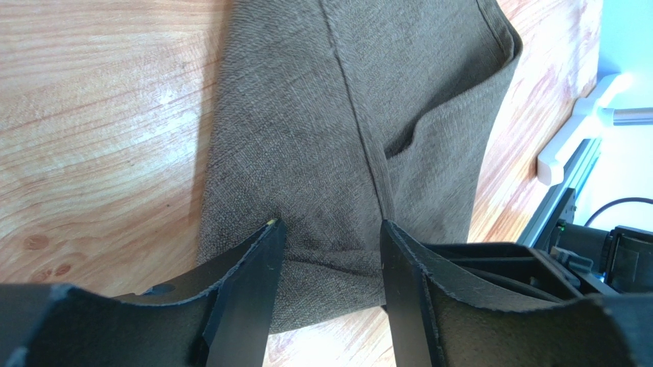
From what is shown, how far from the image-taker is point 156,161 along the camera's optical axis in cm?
11.6

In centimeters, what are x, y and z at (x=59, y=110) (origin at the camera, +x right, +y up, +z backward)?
(-7.9, 2.2, -9.6)

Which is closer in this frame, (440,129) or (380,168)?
(380,168)

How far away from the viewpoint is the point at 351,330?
20.7 cm

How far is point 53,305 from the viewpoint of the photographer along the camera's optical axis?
34mm

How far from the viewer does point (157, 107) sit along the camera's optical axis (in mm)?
113

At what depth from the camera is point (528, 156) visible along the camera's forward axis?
377 mm

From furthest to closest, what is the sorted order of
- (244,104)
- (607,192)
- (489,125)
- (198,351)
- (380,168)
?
(607,192), (489,125), (380,168), (244,104), (198,351)

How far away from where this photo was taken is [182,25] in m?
0.114

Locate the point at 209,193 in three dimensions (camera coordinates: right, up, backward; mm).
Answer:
(-48, -3, -130)

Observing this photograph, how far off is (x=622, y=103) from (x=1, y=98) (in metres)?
0.791

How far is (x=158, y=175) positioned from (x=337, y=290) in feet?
0.357

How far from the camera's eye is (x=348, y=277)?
7.30 inches

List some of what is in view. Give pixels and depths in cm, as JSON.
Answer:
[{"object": "napkin", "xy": [322, 114], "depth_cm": 16.0}]

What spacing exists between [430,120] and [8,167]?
0.207 m

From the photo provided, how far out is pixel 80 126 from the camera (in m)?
0.100

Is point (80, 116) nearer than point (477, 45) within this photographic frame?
Yes

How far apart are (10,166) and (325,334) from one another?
6.32 inches
